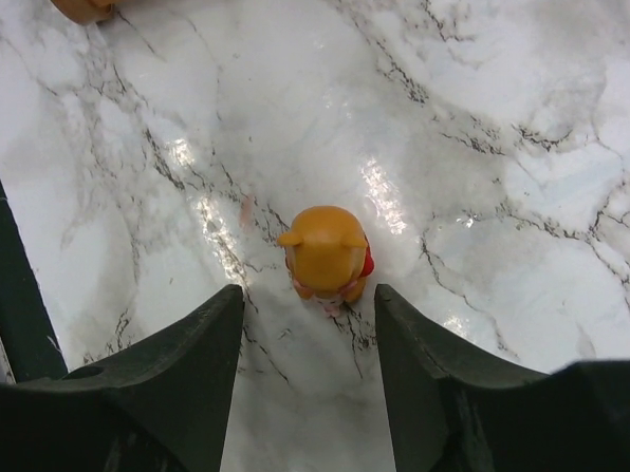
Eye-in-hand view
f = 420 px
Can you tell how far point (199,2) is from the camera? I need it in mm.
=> Approx. 176 millimetres
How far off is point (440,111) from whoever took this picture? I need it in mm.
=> Approx. 159 millimetres
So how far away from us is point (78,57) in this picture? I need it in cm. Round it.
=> Approx. 18 centimetres
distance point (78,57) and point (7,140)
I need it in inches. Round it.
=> Approx. 2 inches
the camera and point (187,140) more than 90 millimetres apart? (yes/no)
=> Yes
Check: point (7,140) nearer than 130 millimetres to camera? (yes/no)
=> No
